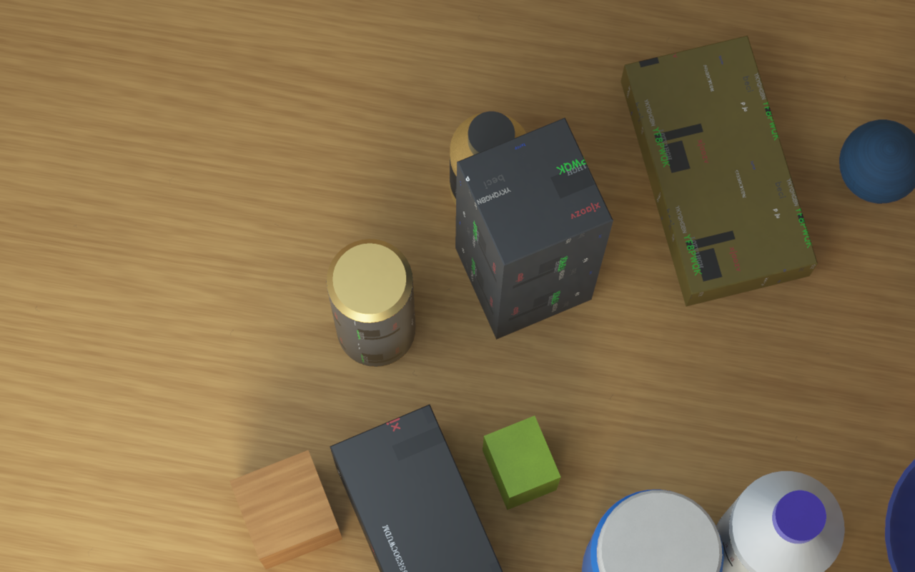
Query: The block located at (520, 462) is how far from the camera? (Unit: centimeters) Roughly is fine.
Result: 134 cm
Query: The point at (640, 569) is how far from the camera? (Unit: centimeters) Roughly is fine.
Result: 126 cm
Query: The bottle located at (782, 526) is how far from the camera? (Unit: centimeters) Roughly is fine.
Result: 123 cm
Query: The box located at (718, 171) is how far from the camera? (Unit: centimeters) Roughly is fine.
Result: 141 cm
